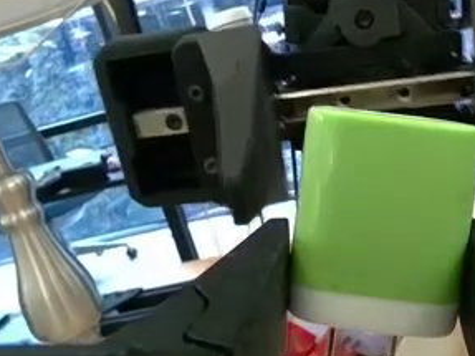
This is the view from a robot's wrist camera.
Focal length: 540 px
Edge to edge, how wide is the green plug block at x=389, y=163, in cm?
3 cm
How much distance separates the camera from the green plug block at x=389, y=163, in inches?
4 in
